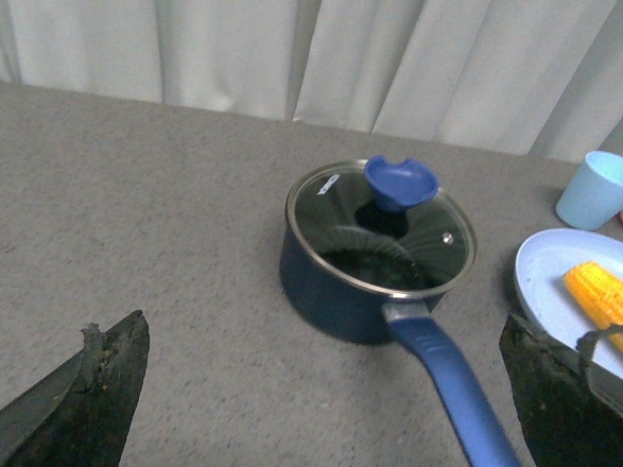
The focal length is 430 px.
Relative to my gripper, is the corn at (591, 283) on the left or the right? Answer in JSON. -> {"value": "right"}
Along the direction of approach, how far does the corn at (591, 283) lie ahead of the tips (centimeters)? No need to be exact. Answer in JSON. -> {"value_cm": 27}
